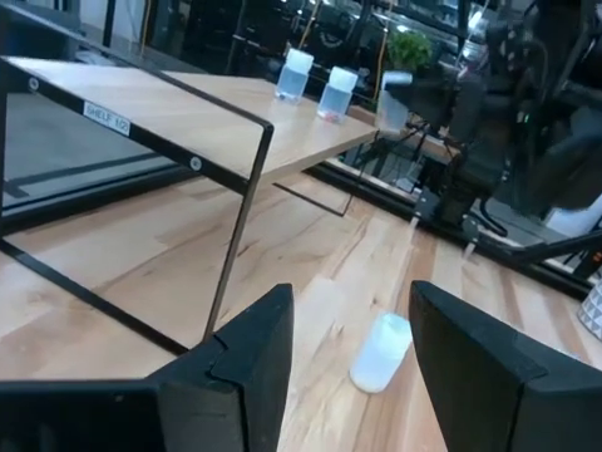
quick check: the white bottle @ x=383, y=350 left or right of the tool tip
right
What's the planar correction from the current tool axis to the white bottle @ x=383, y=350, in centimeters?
4.3 cm to the right / 13.9 cm down
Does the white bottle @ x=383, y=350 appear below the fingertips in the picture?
yes
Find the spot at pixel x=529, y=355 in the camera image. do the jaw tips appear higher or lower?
higher
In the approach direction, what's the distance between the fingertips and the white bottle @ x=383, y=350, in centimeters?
16.6 cm
